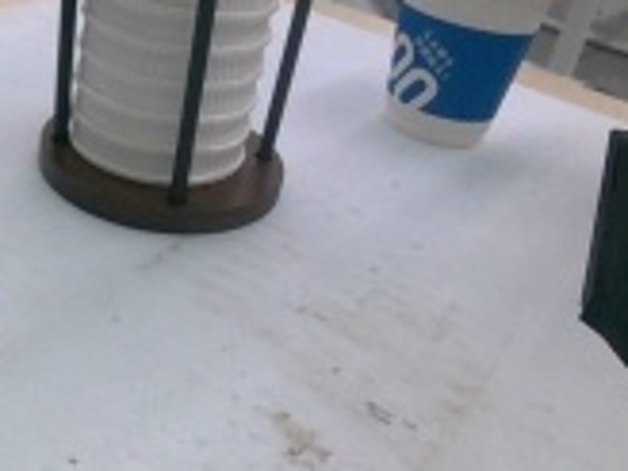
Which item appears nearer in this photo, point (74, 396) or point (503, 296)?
point (74, 396)

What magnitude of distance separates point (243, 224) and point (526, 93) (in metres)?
0.310

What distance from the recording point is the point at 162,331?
0.896ft

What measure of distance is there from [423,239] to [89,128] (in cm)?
15.0

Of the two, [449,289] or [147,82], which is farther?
[449,289]

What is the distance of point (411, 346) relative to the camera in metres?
0.301

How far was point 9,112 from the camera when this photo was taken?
1.248 ft

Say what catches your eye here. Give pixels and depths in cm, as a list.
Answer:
- lone cup (465, 44): 42.7 cm
- holder (162, 178): 32.7 cm

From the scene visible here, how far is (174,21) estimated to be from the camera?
0.294 m

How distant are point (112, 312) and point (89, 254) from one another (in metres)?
0.034

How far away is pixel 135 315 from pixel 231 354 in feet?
0.114

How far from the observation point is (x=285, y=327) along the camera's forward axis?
29.2cm

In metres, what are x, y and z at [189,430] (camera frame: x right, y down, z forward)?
(-0.036, 0.055, 0.240)

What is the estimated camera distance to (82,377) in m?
0.247

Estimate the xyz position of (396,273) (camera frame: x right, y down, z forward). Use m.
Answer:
(0.031, 0.015, 0.339)

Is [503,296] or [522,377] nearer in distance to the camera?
[522,377]

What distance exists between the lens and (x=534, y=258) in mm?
377

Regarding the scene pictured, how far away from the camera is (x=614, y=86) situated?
9.538 feet
